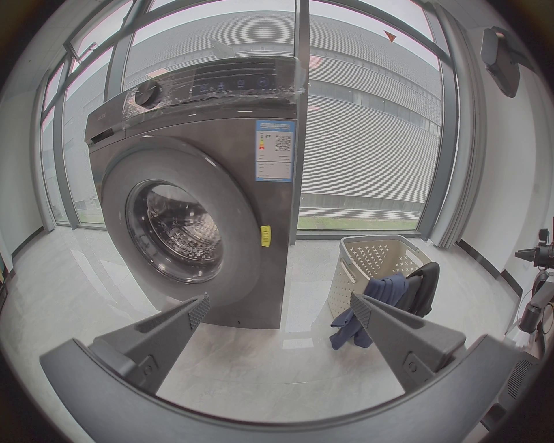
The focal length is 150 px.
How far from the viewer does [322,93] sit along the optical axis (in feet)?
2.564

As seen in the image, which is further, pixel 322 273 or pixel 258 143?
pixel 322 273

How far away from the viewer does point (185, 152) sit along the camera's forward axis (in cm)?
22.3

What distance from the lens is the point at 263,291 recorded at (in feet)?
1.361

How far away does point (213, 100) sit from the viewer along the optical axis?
0.199 m

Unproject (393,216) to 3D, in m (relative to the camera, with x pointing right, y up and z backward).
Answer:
(1.116, 0.044, -1.219)

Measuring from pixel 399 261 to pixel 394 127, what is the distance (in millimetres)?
1021

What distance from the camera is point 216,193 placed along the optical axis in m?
0.252

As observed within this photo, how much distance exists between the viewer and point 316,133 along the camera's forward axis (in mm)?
910

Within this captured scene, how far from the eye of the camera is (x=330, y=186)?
1082 millimetres

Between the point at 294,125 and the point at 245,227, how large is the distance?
20.2cm

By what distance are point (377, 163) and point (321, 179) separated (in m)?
0.490

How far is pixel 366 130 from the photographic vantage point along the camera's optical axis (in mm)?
888

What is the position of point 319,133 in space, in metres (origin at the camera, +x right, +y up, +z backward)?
(0.293, 0.593, -0.912)

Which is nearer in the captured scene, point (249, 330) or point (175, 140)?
point (175, 140)

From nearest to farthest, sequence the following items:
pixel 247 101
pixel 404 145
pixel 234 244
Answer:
pixel 247 101
pixel 234 244
pixel 404 145

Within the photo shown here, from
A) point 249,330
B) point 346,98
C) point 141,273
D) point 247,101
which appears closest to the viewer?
point 247,101

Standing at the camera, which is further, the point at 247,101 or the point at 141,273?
the point at 141,273

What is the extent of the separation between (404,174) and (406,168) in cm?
5.0

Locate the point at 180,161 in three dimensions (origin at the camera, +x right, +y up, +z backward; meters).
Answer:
(-0.173, 0.108, -0.232)

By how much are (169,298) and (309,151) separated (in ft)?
3.682

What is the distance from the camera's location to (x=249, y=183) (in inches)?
10.81

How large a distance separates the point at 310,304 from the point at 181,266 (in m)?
0.590
